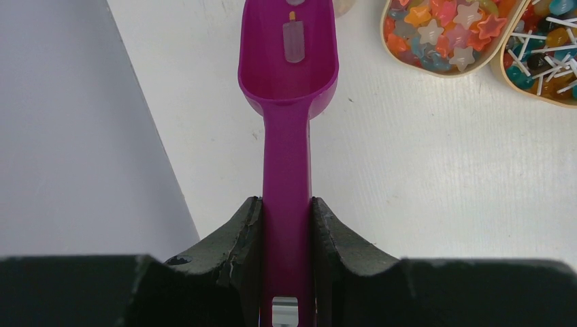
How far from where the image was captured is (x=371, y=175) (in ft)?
1.200

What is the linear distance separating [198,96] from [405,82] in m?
0.269

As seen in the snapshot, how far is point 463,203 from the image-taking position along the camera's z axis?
13.37 inches

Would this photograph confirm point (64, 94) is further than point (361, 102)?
Yes

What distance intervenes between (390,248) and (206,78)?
336 mm

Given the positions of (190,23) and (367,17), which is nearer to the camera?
(367,17)

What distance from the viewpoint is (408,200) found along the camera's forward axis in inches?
14.22

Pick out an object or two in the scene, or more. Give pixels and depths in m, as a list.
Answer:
- magenta plastic scoop (285, 136): 0.141 m

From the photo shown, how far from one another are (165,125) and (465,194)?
1.377 feet

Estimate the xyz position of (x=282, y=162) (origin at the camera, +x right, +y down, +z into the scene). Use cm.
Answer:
(-0.5, -0.2, 13.5)

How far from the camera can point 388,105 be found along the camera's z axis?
33.0cm

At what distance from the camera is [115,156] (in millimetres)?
430

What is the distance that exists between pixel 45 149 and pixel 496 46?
0.491 metres

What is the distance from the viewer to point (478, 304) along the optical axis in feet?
0.099

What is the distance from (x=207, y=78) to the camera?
0.396 m

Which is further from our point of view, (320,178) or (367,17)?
(320,178)

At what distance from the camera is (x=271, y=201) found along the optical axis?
12.8cm

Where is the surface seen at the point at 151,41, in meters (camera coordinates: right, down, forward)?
(-0.195, -0.173, 0.406)
